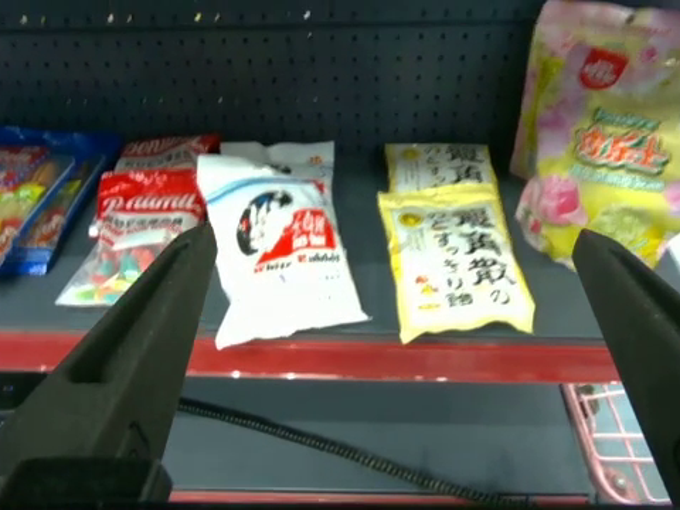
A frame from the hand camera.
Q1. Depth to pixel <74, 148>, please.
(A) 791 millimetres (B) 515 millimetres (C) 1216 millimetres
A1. B

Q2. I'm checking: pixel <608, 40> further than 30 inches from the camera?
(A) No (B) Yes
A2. A

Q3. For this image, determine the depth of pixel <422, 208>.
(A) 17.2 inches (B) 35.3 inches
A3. A

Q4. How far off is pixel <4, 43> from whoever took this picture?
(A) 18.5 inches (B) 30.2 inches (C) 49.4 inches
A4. A

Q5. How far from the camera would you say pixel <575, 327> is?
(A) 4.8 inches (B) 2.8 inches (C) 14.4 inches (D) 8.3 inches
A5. C

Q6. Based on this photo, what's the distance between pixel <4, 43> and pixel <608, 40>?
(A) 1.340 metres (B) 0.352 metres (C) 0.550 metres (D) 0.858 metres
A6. C

